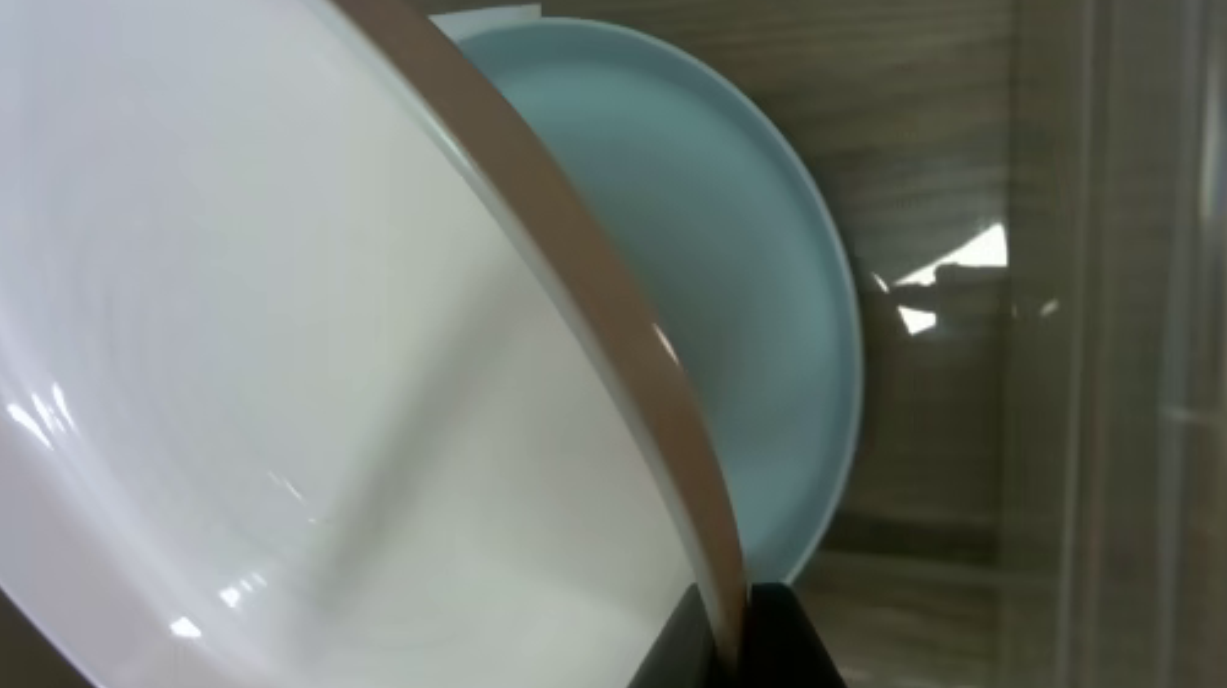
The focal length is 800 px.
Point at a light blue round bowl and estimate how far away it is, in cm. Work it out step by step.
Pixel: (679, 162)
Opposite edges: (586, 23), (842, 489)
Size in the image = √((842 − 586)² + (489 − 23)²) = 532 px
Actual size ≈ 13.7 cm
Distance from the camera = focal length × actual size ÷ size in the image = 800 × 13.7 ÷ 532 = 20.6 cm
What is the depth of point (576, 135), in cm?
22.1
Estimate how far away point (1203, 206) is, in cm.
20.2
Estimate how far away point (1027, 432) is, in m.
0.217
